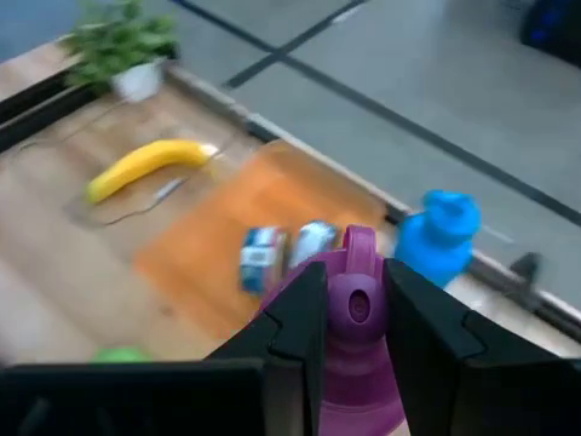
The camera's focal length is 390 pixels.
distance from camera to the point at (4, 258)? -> about 20.4 in
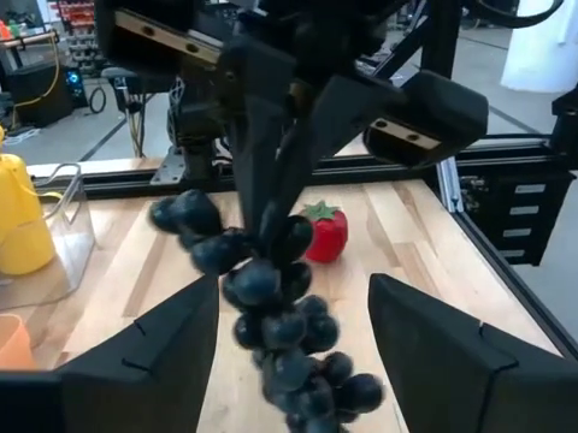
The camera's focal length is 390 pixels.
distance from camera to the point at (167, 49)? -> about 7.5 in
